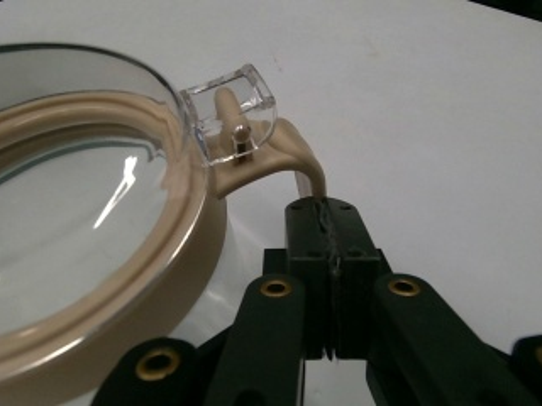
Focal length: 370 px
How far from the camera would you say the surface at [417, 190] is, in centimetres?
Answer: 19 centimeters.
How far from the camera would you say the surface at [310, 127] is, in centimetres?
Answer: 23 centimeters.
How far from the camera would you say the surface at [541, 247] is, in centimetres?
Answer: 16 centimeters.
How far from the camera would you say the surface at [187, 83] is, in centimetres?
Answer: 27 centimeters.
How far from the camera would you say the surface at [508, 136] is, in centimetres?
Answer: 21 centimeters.
